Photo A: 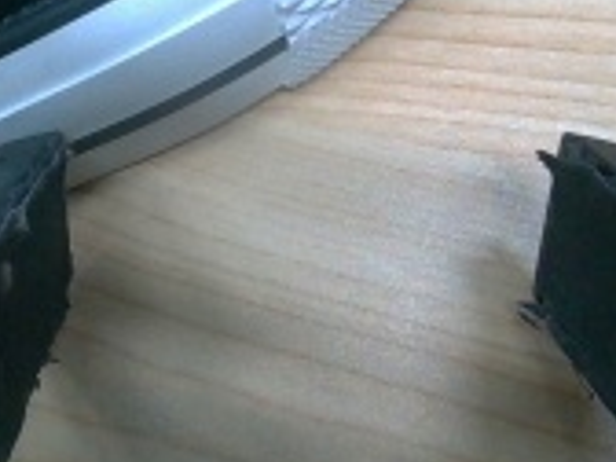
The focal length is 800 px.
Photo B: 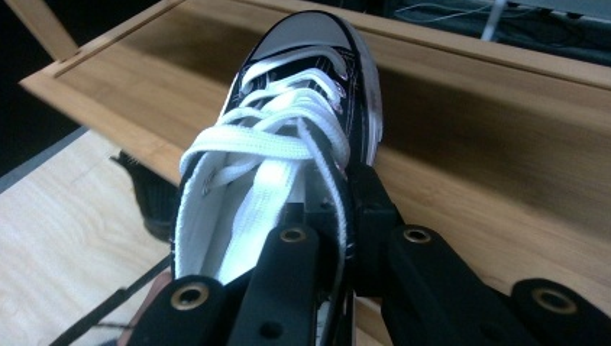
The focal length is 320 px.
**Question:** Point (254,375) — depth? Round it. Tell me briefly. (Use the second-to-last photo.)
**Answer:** Estimated at 4 in.

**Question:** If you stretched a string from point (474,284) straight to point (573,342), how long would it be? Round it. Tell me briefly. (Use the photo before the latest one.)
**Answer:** About 1 in, straight-line.

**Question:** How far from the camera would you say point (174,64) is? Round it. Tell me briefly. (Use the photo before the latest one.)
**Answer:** Its depth is about 4 in.

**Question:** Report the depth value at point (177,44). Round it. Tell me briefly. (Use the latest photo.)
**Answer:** Approximately 12 in.

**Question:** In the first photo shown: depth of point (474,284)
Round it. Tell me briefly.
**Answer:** It's about 5 in away.

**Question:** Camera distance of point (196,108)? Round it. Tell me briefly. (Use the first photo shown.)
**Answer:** About 4 in from the camera.

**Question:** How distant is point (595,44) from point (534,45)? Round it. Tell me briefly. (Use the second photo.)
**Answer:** I'd say 10 in.

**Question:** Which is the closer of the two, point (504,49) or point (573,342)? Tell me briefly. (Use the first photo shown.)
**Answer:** That would be point (573,342).

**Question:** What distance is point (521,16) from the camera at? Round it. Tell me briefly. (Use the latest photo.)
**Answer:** It's roughly 65 in from the lens.

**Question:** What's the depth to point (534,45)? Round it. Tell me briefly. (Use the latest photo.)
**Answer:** About 59 in.

